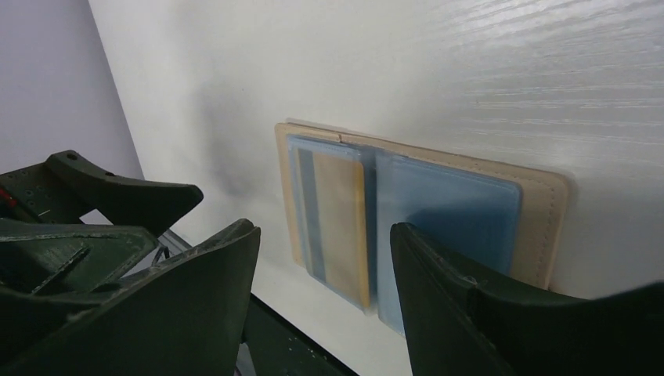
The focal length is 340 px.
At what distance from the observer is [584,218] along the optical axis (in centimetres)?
10.7

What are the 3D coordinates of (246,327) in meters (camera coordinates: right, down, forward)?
(-0.104, 0.176, 0.420)

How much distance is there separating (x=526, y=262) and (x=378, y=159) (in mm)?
76

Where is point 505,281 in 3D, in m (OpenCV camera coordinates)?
(0.042, 0.023, 0.080)

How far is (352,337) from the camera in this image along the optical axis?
235 millimetres

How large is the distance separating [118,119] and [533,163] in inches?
27.98

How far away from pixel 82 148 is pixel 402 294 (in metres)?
0.687

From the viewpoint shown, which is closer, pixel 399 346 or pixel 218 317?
pixel 218 317

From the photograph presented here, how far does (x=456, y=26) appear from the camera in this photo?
0.391 feet

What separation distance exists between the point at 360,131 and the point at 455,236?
0.223 feet

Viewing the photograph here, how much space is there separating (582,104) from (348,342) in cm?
20.6

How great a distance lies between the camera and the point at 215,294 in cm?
9.5

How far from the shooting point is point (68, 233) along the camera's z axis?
19.0cm

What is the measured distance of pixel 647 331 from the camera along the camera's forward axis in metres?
0.035

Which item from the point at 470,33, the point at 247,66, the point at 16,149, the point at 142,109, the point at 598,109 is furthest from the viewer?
the point at 16,149

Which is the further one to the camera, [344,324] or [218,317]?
[344,324]

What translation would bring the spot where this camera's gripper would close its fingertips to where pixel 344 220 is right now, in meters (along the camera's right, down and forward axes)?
(0.011, 0.001, 0.039)

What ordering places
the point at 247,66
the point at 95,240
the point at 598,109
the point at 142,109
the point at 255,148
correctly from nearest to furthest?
the point at 598,109 → the point at 95,240 → the point at 247,66 → the point at 255,148 → the point at 142,109

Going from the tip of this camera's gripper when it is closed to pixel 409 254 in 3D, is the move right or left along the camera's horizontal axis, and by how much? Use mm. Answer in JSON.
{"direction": "right", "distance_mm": 30}

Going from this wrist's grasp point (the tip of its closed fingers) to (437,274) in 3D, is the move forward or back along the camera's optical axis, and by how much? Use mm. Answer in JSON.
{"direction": "back", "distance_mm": 60}

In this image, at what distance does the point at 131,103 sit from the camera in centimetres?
53.3

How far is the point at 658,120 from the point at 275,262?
0.854 ft

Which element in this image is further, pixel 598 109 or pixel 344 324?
pixel 344 324

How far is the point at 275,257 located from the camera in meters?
0.291

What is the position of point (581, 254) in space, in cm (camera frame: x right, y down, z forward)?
(8.3, 2.2, 11.0)

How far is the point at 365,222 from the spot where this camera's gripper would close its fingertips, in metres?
0.035

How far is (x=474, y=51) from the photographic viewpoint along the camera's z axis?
11.7cm
